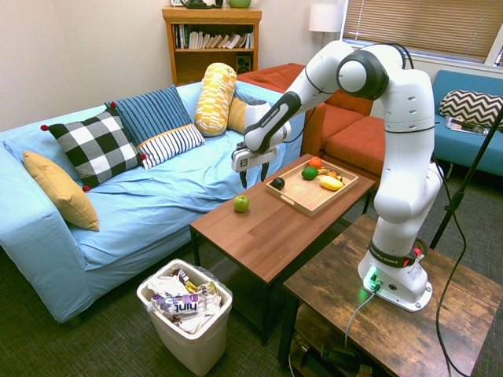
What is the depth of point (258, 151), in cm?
101.4
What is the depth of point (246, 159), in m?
1.178
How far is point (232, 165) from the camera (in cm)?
117.9
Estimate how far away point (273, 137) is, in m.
1.015
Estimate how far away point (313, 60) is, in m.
0.826
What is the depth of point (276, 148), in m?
1.231
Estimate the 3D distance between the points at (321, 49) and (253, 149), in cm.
35.6
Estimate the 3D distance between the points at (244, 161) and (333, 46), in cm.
51.9
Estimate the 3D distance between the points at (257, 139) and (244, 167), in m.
0.218
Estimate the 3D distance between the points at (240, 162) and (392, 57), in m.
0.608
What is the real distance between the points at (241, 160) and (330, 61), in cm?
49.1
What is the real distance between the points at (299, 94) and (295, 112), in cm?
5.2
